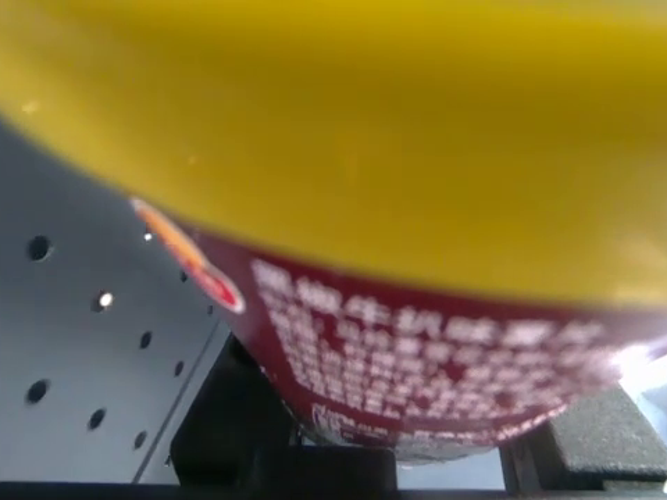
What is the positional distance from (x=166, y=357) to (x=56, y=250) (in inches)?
2.35

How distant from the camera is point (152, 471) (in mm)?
158

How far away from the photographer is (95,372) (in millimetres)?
122

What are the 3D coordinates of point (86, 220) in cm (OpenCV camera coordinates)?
(-5.7, -0.7, 10.9)

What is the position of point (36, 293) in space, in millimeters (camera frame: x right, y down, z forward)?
(-63, 9, 101)

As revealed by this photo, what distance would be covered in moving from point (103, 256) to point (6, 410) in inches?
1.51

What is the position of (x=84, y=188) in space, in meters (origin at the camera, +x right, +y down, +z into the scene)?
(-0.056, -0.014, 0.106)

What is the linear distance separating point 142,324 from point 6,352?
41mm

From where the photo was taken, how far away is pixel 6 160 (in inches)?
3.48

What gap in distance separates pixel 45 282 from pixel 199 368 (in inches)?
3.17

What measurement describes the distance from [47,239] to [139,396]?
0.206 ft

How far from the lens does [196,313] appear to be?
6.41 inches

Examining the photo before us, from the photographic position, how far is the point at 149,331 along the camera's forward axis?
14.0 cm

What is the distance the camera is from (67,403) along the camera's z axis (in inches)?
4.57

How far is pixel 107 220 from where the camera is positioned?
11.5 cm

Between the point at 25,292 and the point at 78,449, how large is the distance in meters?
0.050

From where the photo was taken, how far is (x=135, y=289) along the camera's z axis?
0.427 ft

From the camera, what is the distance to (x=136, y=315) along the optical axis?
0.133 meters
